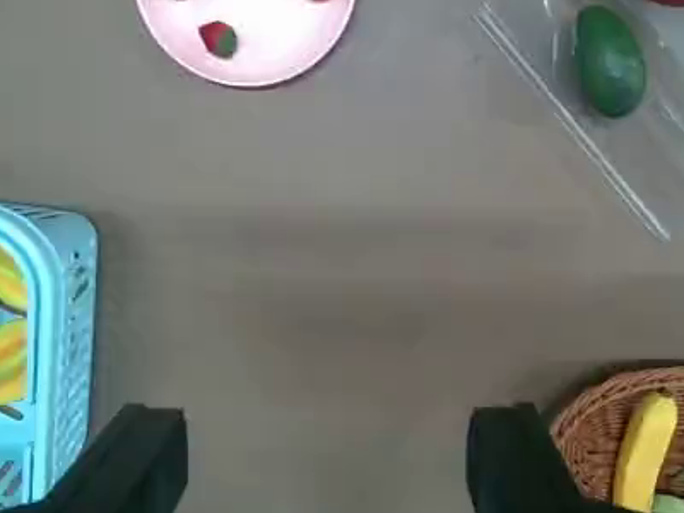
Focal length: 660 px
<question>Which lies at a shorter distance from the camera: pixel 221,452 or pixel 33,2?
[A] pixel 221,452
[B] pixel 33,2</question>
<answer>B</answer>
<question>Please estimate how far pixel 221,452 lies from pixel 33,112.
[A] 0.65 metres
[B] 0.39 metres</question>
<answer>B</answer>
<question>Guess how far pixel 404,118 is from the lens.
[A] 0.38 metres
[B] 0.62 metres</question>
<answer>B</answer>
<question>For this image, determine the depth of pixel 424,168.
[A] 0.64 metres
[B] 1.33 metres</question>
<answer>A</answer>
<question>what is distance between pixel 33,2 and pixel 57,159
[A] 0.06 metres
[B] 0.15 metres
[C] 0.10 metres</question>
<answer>B</answer>
